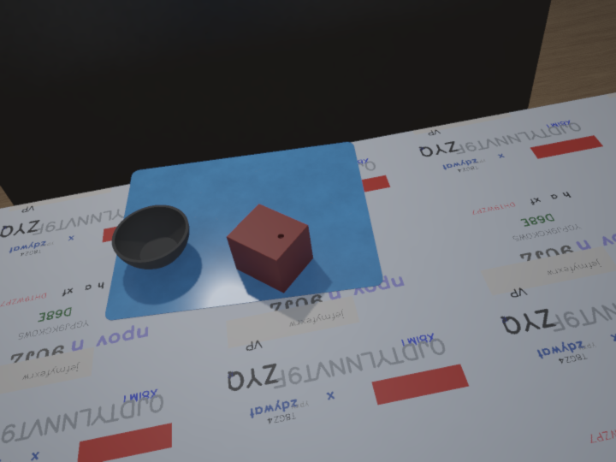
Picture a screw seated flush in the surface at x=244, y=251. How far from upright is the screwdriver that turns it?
89 degrees
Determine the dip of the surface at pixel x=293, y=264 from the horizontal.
90 degrees
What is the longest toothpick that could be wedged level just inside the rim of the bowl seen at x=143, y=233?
94 millimeters
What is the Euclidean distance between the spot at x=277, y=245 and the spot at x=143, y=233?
216 millimeters
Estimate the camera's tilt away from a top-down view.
43 degrees
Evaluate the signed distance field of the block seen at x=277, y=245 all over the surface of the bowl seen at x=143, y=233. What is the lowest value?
62 millimeters
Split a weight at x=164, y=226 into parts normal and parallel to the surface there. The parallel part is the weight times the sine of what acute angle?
53 degrees
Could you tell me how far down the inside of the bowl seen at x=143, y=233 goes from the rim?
39 millimeters
